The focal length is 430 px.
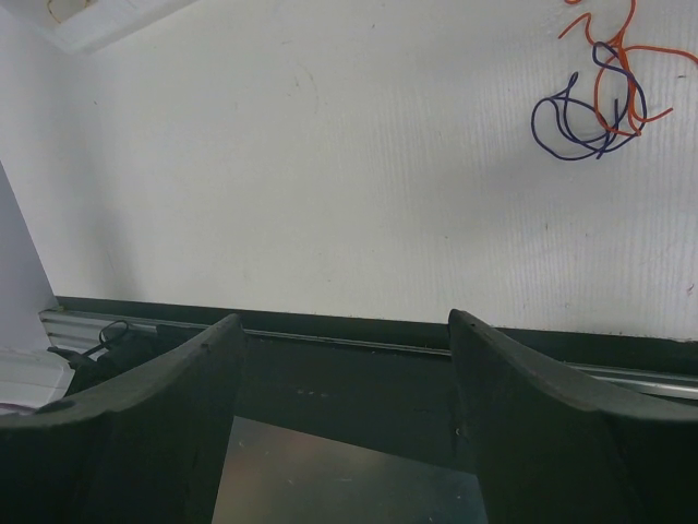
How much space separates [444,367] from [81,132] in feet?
1.778

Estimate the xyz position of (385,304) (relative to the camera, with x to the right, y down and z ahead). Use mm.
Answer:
(35, 35, 420)

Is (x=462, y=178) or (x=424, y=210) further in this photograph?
(x=424, y=210)

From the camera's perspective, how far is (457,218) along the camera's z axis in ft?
1.168

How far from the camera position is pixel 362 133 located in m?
0.370

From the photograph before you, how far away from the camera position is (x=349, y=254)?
16.52 inches

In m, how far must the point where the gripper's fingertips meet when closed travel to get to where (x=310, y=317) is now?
0.330

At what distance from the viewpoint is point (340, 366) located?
0.470 meters

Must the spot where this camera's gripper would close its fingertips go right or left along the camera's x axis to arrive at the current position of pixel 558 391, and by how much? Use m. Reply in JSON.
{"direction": "right", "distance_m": 0.040}

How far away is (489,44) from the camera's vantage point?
0.301 m

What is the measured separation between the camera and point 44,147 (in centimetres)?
60.8

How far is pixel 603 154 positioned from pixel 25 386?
630mm

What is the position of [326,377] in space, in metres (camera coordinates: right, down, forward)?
(-0.027, 0.125, 0.486)

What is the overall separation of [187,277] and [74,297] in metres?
0.309

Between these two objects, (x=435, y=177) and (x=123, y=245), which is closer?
(x=435, y=177)

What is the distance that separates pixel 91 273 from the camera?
2.182 ft

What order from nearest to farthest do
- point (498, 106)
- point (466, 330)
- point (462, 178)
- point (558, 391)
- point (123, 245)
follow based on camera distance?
point (558, 391) → point (466, 330) → point (498, 106) → point (462, 178) → point (123, 245)

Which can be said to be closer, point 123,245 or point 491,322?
point 491,322

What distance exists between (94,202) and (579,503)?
67.2 centimetres

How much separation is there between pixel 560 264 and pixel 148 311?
55.2 centimetres

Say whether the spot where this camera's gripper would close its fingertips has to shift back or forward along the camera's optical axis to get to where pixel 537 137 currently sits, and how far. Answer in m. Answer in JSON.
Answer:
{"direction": "forward", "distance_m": 0.157}

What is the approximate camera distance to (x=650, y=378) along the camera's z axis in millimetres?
320

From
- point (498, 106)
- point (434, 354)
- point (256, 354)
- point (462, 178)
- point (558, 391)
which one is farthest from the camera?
point (256, 354)

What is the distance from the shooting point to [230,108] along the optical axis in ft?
1.402

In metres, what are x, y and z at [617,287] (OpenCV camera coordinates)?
(0.200, 0.015, 0.315)

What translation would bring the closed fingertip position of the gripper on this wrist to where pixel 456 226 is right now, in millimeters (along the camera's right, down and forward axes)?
(91, -52, 209)

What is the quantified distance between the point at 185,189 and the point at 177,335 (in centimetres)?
21.9
